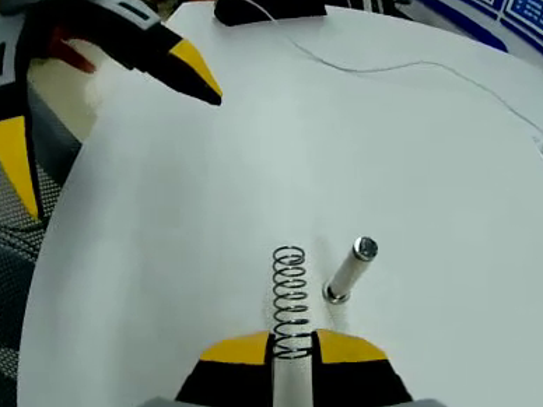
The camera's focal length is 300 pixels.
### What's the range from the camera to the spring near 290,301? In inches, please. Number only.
6.6

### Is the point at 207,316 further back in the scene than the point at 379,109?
no

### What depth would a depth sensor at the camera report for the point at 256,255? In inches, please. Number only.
7.3

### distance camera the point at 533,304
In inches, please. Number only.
6.3

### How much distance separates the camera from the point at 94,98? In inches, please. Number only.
66.3

